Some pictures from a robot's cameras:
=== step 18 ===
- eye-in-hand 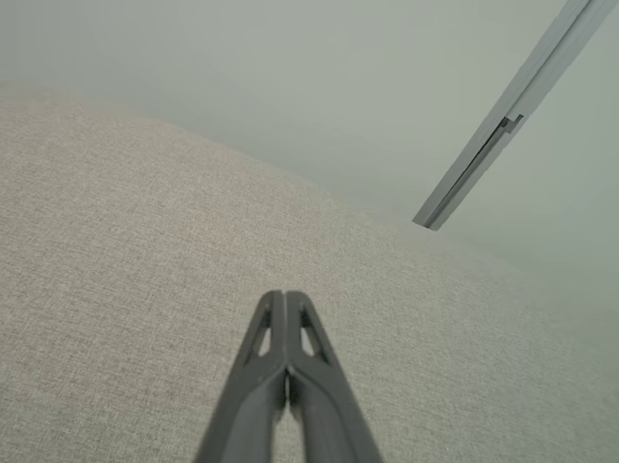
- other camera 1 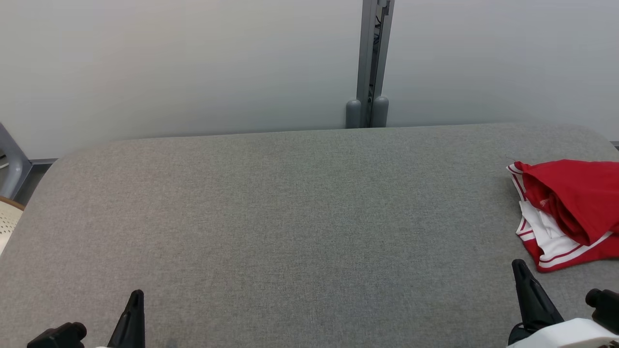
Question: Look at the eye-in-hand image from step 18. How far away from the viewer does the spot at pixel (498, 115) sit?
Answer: About 73.7 cm

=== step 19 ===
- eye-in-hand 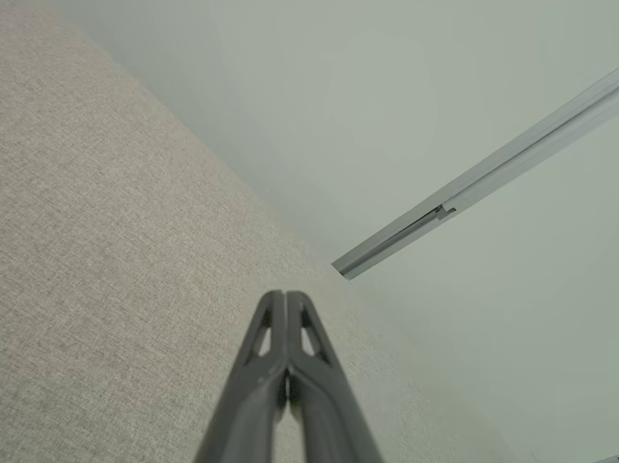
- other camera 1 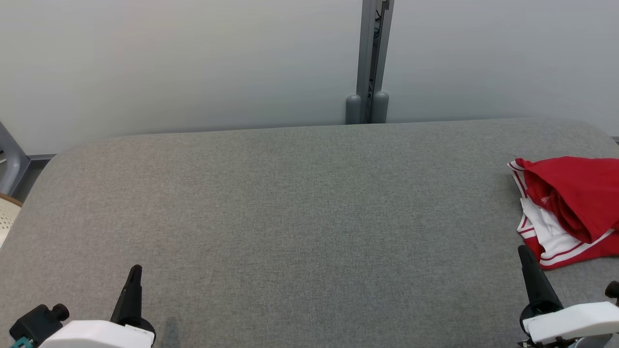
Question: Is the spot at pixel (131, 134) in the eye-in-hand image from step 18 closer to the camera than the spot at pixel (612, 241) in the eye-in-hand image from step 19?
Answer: Yes

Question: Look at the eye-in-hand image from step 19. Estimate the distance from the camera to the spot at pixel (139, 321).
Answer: About 22.0 cm

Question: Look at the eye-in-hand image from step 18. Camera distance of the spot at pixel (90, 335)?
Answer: About 20.3 cm

